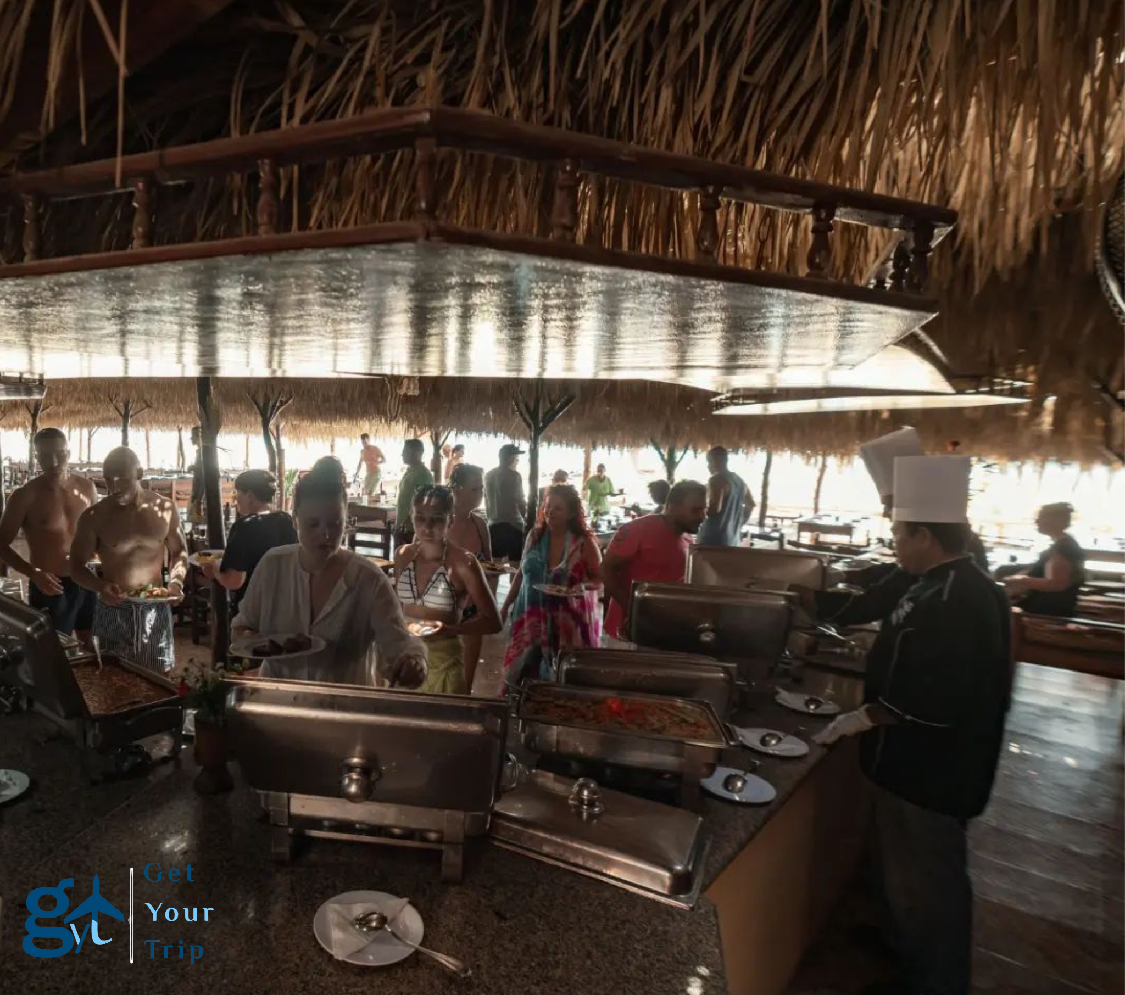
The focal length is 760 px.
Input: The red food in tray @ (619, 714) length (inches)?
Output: 19.5in
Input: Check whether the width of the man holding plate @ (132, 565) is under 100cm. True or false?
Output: true
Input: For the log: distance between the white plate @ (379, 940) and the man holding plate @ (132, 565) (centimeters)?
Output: 289.9cm
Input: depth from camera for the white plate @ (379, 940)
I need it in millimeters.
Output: 1320mm
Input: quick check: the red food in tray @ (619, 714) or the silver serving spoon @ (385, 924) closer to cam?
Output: the silver serving spoon
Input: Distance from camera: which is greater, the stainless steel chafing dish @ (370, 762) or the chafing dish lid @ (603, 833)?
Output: the chafing dish lid
